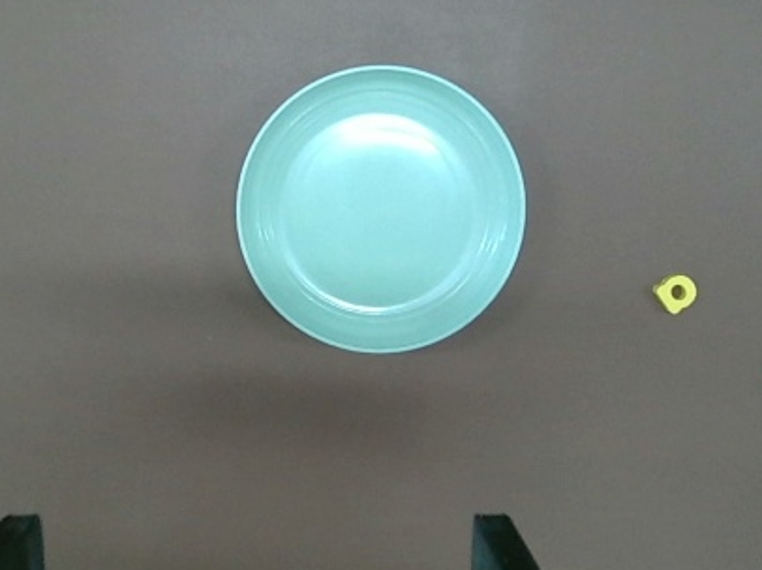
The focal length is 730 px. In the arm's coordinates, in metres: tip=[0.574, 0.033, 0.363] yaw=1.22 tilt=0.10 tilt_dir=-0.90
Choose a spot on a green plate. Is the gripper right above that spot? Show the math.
Green plate: pixel (380, 212)
Where the gripper would land: (317, 256)
Error right in the image ≈ 0.045 m
Error up in the image ≈ 0.031 m
Image right, in the arm's axes = (cos(yaw), sin(yaw)) = (cos(1.22), sin(1.22)) = (0.344, 0.939)
Image up, in the arm's axes = (-sin(yaw), cos(yaw)) = (-0.939, 0.344)
Move = error right × image right + error up × image up = 0.045 × (0.344, 0.939) + 0.031 × (-0.939, 0.344) = (-0.014, 0.053) m
Target = tip + move = (0.574, 0.033) + (-0.014, 0.053) = (0.560, 0.086) m
Distance to move = √((-0.014)² + 0.053²) = 0.055 m
Lined up (within 0.02 m)? 0.055 ≥ 0.02, so no
